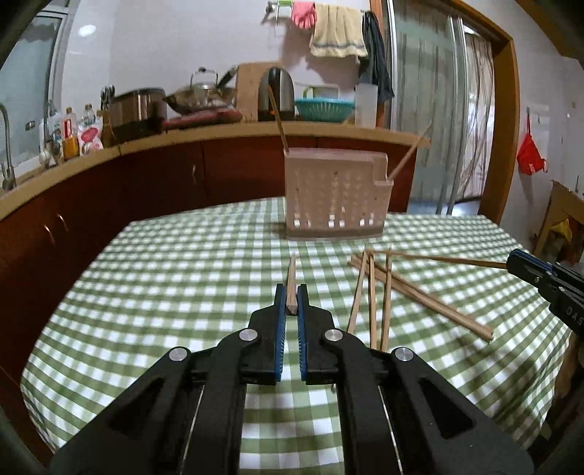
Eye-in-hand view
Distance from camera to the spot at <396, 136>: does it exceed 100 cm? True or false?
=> False.
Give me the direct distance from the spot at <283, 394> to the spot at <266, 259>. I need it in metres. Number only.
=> 0.208
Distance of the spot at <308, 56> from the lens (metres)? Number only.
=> 0.936
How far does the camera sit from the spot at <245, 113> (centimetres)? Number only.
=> 102.6
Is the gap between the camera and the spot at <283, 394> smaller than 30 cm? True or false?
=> True.
